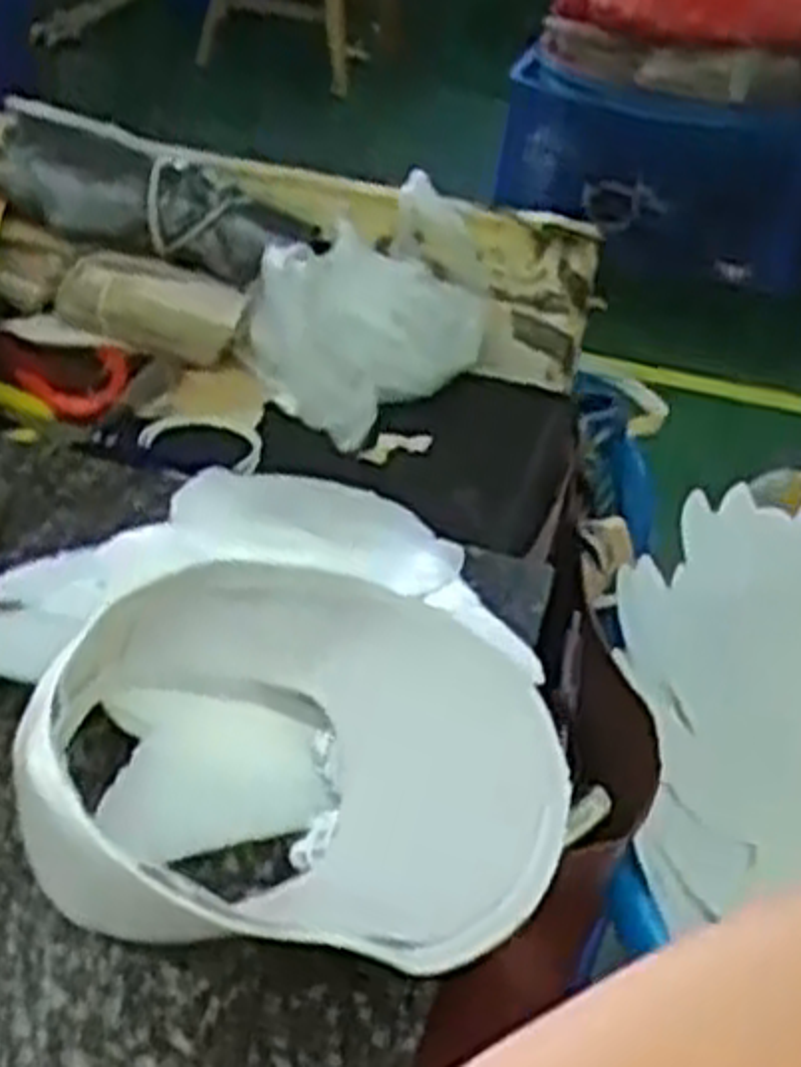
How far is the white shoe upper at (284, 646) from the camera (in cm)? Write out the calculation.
Opposite edges: (14, 768), (568, 768)
Real span: about 16.5 cm
Apparent span = 568 - 14 = 554 px
Focal length: about 1450 px
Distance from the camera = focal length * real span / apparent span = 1450 * 16.5 / 554 = 43.2 cm
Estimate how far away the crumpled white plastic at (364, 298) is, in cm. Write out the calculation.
Opposite edges: (262, 381), (468, 231)
Real span: about 11.9 cm
Apparent span = sqrt((468 - 262)^2 + (381 - 231)^2) = 255 px
Distance from the camera = focal length * real span / apparent span = 1450 * 11.9 / 255 = 67.7 cm
